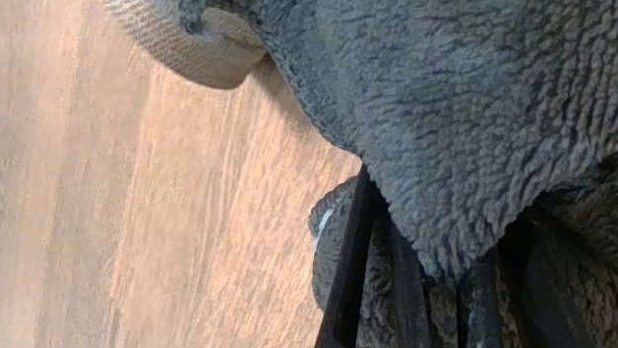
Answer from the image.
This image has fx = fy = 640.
Give me the depth of the spot at (x=21, y=164). Give it in cm. Roughly is fine. Number only.
=> 72
Could you figure out which of the spot at (x=200, y=226) and the spot at (x=21, y=104) is farther away?
=> spot at (x=21, y=104)
What is the direct line distance between the spot at (x=21, y=164) and the spot at (x=307, y=167)? Give it in cm. Roughly is fine. Number only.
=> 47
Depth to the spot at (x=165, y=288), please. Give it in cm. Roughly is fine. Number only.
=> 51
Where along the depth axis is the spot at (x=307, y=167), counting from the camera? Give it in cm. Roughly is fine. Number only.
=> 37
How far is the spot at (x=21, y=104) away from the spot at (x=42, y=318)? Give it in cm. Roughly is fine. Number only.
=> 23
Of the spot at (x=257, y=285) and the spot at (x=42, y=318), which has the smaller depth?
=> spot at (x=257, y=285)
Please compute the straight-line distance between the spot at (x=257, y=285) and the spot at (x=165, y=288). Give it in cm. Roughly is fine. Number only.
=> 12
